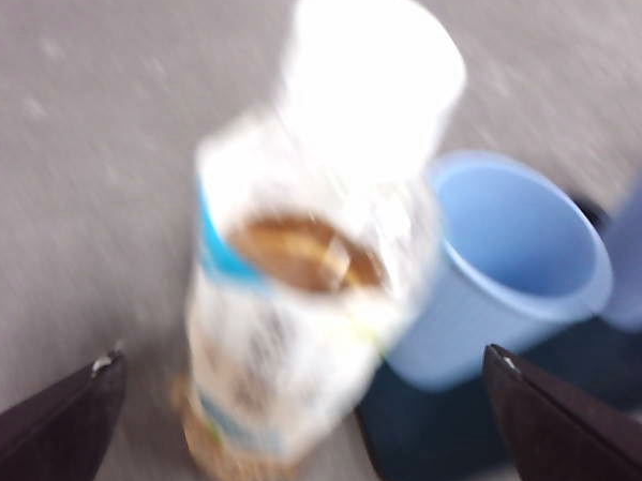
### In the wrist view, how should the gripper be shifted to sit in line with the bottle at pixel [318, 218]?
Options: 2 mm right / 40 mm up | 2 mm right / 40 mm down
2 mm right / 40 mm up

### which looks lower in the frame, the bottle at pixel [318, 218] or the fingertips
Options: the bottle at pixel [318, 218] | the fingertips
the fingertips

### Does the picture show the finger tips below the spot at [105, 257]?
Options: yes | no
yes

